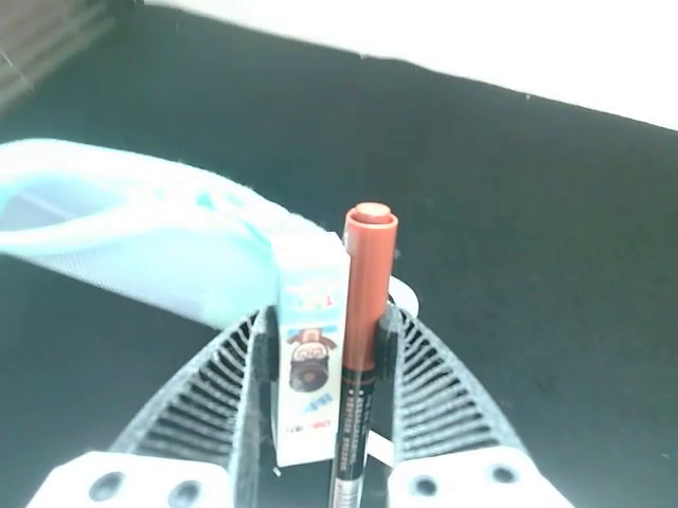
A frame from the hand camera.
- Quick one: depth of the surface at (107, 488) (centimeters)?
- 7.4 centimeters.
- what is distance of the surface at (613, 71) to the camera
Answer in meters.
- 0.427 meters.
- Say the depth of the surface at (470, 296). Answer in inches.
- 14.2 inches.
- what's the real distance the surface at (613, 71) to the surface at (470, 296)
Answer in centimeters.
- 25.1 centimeters.
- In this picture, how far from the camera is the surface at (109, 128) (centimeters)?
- 54.2 centimeters.
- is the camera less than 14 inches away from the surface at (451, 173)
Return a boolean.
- False
